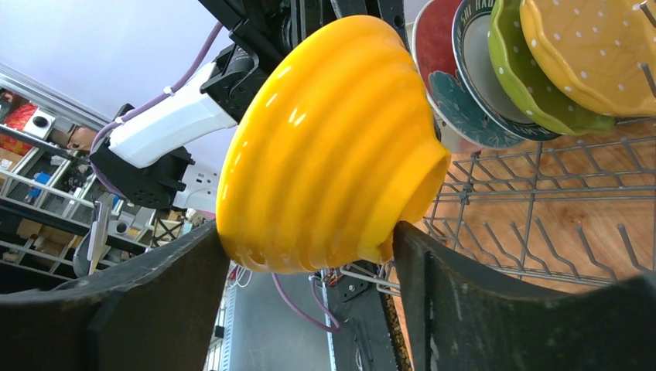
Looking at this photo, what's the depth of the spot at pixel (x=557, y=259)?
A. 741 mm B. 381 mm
B.
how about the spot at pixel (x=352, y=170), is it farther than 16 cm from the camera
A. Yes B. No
B.
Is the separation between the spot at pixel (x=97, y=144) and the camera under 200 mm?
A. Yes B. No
B.
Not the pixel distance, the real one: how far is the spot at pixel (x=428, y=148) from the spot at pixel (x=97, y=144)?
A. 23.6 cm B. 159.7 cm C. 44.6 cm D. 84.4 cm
C.
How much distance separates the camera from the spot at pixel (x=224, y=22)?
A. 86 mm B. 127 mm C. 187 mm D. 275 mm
D.
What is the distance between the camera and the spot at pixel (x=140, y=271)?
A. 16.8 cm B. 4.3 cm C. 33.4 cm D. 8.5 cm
D.
